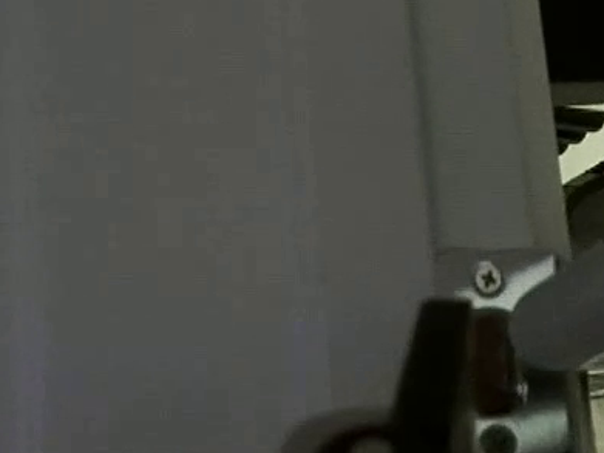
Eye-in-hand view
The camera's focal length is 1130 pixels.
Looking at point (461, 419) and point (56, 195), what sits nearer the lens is point (461, 419).
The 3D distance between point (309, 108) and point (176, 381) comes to 3in.
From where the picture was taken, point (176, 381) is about 10in away.
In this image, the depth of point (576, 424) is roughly 11in.
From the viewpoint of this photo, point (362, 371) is 11in away.
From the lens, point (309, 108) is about 11in away.
